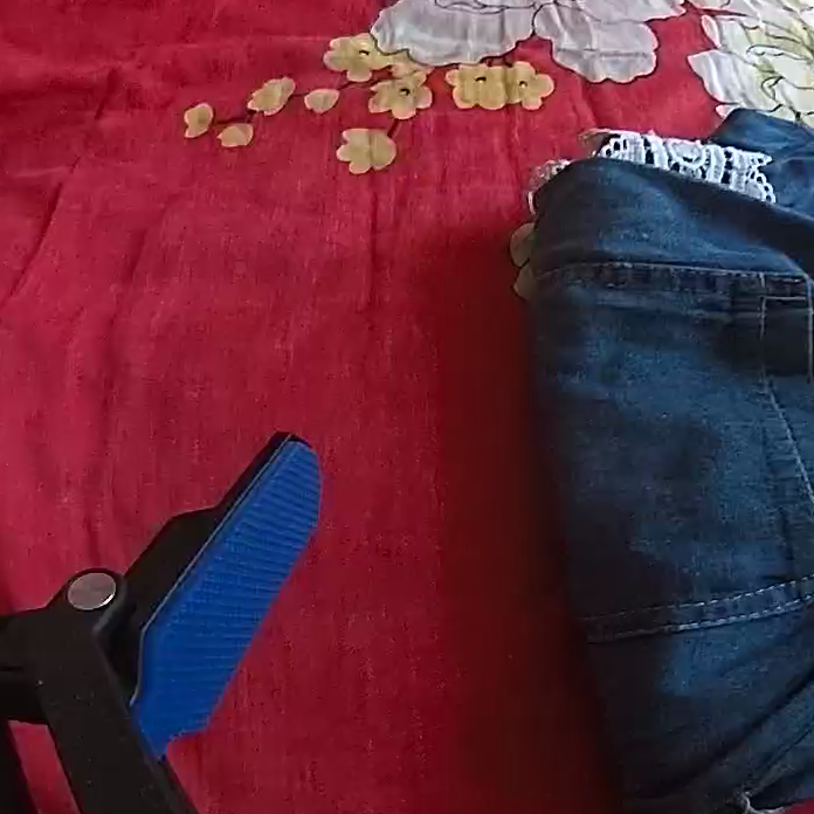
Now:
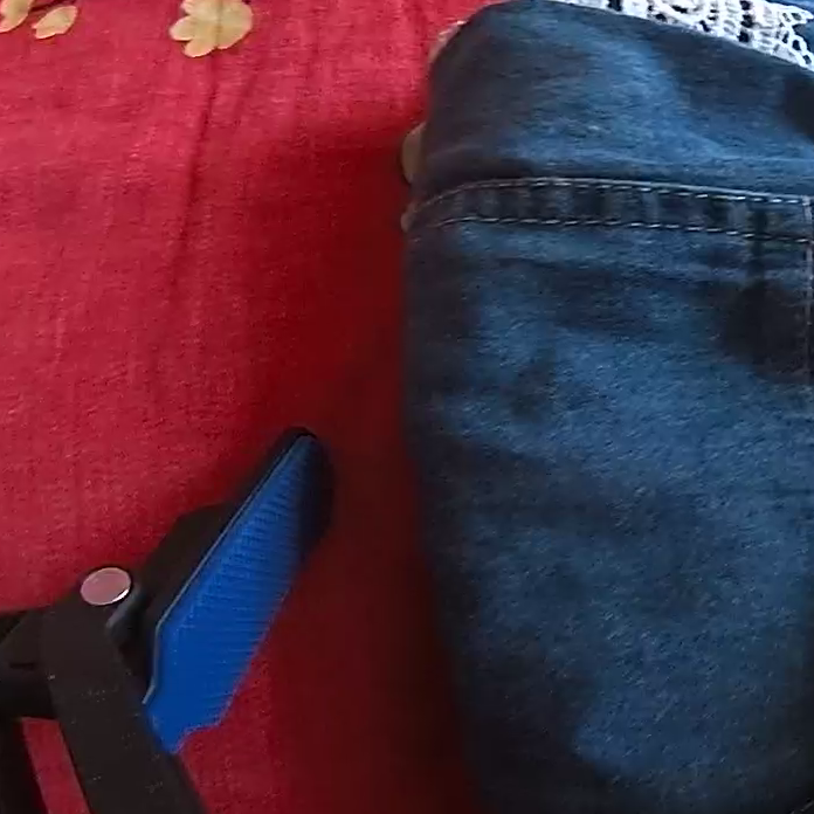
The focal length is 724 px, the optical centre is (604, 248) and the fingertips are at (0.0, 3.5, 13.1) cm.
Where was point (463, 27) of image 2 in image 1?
[559, 173]
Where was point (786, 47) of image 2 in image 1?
[752, 181]
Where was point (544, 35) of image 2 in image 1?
[613, 181]
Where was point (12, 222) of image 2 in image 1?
[236, 277]
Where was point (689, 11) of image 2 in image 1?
[693, 160]
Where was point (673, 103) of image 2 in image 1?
[686, 222]
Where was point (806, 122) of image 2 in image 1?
[763, 232]
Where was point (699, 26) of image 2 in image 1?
[699, 171]
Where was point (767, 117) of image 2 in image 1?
[740, 229]
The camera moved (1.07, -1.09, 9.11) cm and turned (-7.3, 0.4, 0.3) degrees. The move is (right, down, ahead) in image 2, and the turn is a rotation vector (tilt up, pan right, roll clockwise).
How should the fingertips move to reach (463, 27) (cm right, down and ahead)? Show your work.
Match in image 1: (559, 173)
Lens distortion: too large to triangulate
Depth ≈ 12.4 cm
Right of the camera ≈ -2.5 cm
Down from the camera ≈ -4.0 cm
Offset = (right, down, depth) - fingertips = (-2.5, -4.0, 12.4) - (0.0, 3.5, 13.1) = (-2.5, -7.5, -0.7) cm
If I closed now, would that point be between the fingertips? no
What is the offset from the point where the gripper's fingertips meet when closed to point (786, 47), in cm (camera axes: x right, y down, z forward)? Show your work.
Match in image 1: (752, 181)
Lens distortion: too large to triangulate
Depth ≈ 14.4 cm
Right of the camera ≈ 3.8 cm
Down from the camera ≈ -4.2 cm
Offset = (right, down, depth) - fingertips = (3.8, -4.2, 14.4) - (0.0, 3.5, 13.1) = (3.8, -7.7, 1.3) cm
If I closed now, would that point be between the fingertips? no
